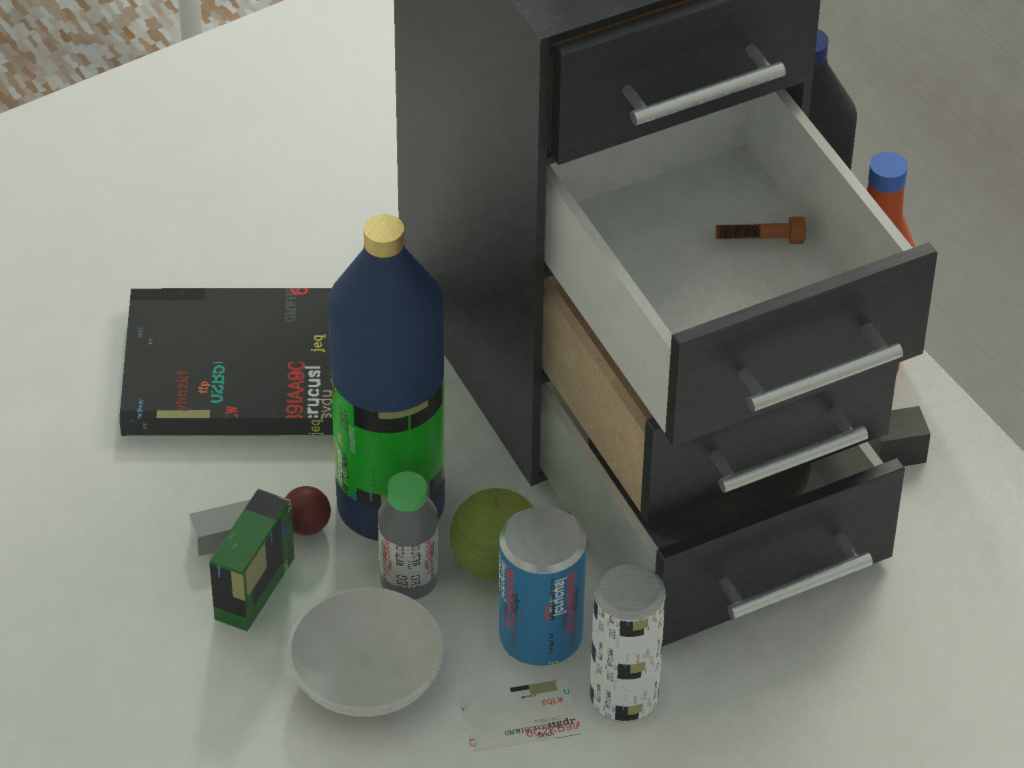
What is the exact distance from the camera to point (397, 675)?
260.9 centimetres

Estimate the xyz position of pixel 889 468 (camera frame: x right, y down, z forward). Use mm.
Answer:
(292, 65, 2607)

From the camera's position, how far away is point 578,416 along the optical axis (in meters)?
2.62

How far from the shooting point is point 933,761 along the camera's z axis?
2.56 m

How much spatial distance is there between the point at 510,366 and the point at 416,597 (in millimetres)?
199

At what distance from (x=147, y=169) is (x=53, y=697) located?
0.59 meters

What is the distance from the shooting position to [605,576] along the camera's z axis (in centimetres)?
251.0

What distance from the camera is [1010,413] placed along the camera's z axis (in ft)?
10.30

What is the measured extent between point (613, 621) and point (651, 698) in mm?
107

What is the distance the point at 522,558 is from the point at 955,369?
0.79m

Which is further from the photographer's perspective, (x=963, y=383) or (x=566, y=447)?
(x=963, y=383)

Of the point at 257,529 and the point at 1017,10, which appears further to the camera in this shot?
the point at 1017,10

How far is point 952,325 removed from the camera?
3169mm

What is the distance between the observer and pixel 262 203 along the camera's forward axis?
2966mm

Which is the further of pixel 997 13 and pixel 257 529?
pixel 997 13

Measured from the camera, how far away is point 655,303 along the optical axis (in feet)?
8.34

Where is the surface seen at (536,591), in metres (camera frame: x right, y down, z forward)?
(0.019, 0.157, 2.549)

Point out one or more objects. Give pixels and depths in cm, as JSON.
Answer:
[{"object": "box", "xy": [252, 559], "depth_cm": 259.8}, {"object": "bolt", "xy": [765, 230], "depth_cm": 257.7}]
